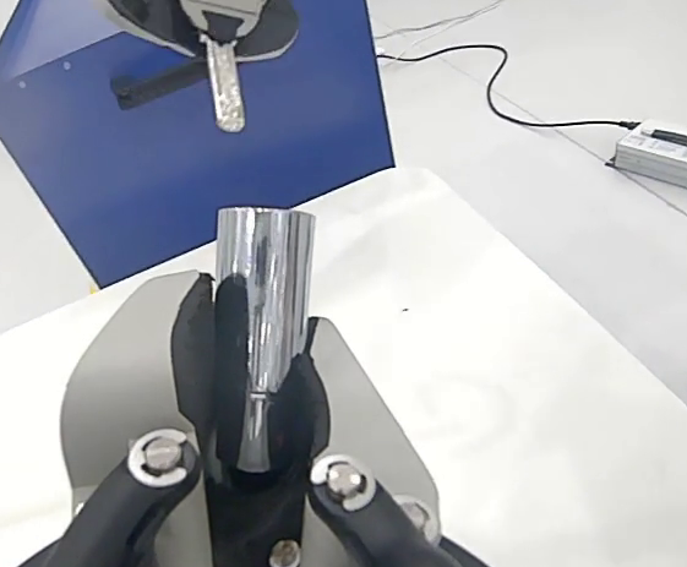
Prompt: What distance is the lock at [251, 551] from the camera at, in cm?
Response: 9.9cm

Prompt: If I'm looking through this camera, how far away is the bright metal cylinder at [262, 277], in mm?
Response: 109mm

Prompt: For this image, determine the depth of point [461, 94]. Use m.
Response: 2.065m

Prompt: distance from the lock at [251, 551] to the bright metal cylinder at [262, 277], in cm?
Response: 5.0cm

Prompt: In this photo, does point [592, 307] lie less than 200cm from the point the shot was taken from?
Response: Yep

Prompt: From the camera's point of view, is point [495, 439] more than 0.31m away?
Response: Yep

